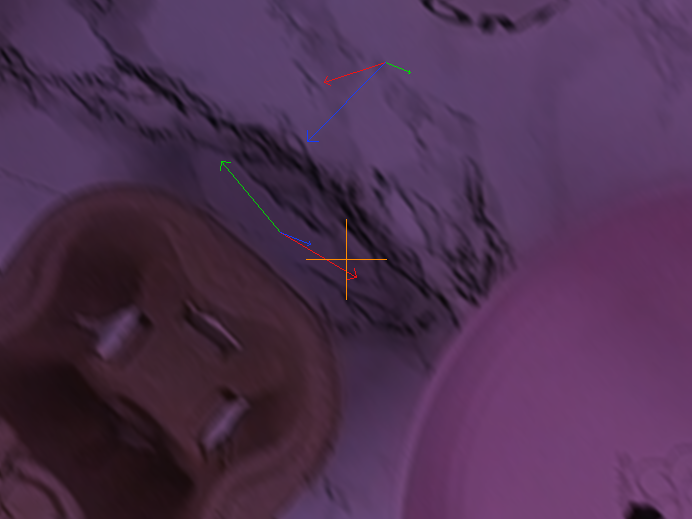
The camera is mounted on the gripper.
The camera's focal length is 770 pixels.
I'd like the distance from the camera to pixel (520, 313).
That's 22.8 centimetres.
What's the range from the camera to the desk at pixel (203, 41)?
25.4 centimetres from the camera.
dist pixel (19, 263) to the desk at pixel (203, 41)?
It comes to 9.9 centimetres.
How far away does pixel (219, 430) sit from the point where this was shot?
Looks like 24.5 centimetres.
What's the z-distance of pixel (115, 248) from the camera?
Its depth is about 22.5 centimetres.
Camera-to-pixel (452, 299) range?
24.6 centimetres.
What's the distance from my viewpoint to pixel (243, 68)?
Its depth is about 25.2 centimetres.
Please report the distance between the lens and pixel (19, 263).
Depth: 21.0 centimetres.
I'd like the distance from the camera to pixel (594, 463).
23.6 centimetres or so.
